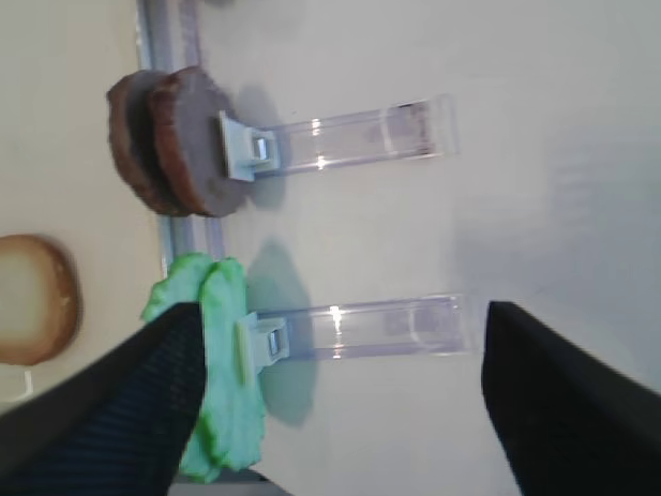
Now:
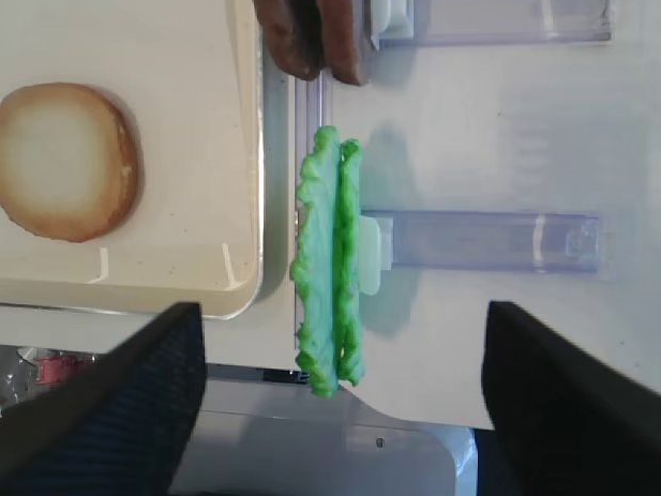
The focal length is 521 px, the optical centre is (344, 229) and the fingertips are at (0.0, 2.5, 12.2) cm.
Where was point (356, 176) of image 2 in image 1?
[220, 289]
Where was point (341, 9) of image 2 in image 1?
[179, 168]
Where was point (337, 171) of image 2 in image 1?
[197, 289]
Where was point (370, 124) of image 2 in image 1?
[258, 241]
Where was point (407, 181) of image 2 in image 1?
[295, 285]
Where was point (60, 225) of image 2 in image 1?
[15, 352]
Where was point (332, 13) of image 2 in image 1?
[174, 172]
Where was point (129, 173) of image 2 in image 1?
[67, 302]
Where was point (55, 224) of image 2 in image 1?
[10, 352]
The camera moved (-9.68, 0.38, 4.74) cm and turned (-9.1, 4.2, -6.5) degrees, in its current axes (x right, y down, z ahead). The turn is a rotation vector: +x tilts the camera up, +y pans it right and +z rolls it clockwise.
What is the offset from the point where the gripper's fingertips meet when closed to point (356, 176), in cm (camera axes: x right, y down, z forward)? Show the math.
Same point in image 1: (220, 289)
Lens distortion: small
Without the rotation = (220, 289) rotated by (9.1, -4.2, 6.5) degrees = (178, 190)
Disparity in x = 178 - 356 = -178 px
Pixels from centre = 178 - 344 = -166 px
Depth = (focal length × move right - pixels from centre × move ahead) / disparity = (521 × (-9.68) - (-166) × 4.74) / (-178) = (-5043.28 - (-786.84)) / (-178) = -4256.44 / (-178) = 23.9 cm
Right of the camera = (x - centre x) × depth / focal length = (356 - 344) × 23.9 / 521 = 0.6 cm
Down from the camera = (y - centre y) × depth / focal length = (176 - 229) × 23.9 / 521 = -2.4 cm
From the fingertips = (right, down, depth) - fingertips = (0.6, -2.4, 23.9) - (0.0, 2.5, 12.2) = (0.6, -4.9, 11.7) cm
Would closing now pinch that exact spot? no
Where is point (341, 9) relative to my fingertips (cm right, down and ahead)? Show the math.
Same point in image 1: (179, 168)
Lens distortion: small
Without the rotation = (179, 168) rotated by (9.1, -4.2, 6.5) degrees = (143, 57)
Disparity in x = 143 - 341 = -198 px
Pixels from centre = 143 - 344 = -201 px
Depth = (focal length × move right - pixels from centre × move ahead) / disparity = (521 × (-9.68) - (-201) × 4.74) / (-198) = (-5043.28 - (-952.74)) / (-198) = -4090.54 / (-198) = 20.7 cm
Right of the camera = (x - centre x) × depth / focal length = (341 - 344) × 20.7 / 521 = -0.1 cm
Down from the camera = (y - centre y) × depth / focal length = (9 - 229) × 20.7 / 521 = -8.7 cm
From the fingertips = (right, down, depth) - fingertips = (-0.1, -8.7, 20.7) - (0.0, 2.5, 12.2) = (-0.1, -11.2, 8.5) cm
Would closing now pinch that exact spot? no
